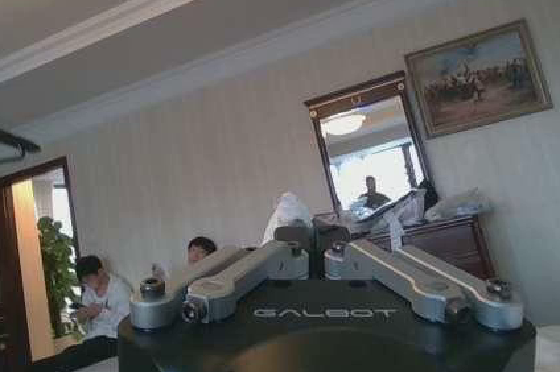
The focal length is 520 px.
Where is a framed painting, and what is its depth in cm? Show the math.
Pixel: (477, 79)
Edges: (418, 98), (538, 63)
Size in the image = √((538 − 418)² + (98 − 63)²) = 125 px
Physical size ≈ 79.2 cm
Depth = focal length × physical size ÷ size in the image = 520 × 79.2 ÷ 125 = 329.5 cm
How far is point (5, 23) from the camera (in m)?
3.201
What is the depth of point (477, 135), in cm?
341.8
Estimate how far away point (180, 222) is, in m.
4.202
